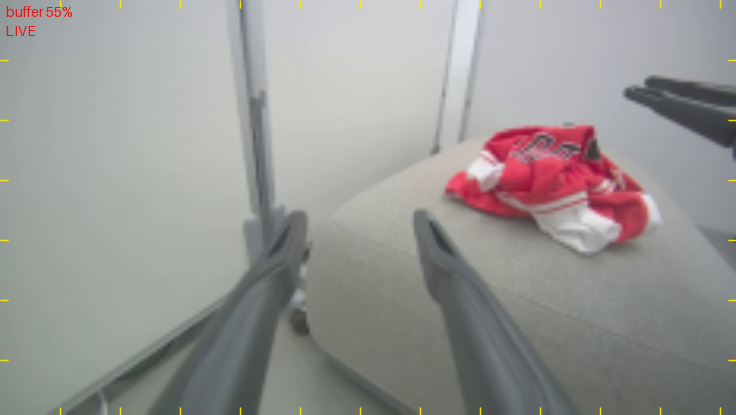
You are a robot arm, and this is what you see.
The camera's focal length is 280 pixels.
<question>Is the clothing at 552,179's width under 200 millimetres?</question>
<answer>yes</answer>
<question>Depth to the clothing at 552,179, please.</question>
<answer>319 millimetres from the camera.</answer>
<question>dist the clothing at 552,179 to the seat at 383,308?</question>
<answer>Estimated: 254 millimetres.</answer>
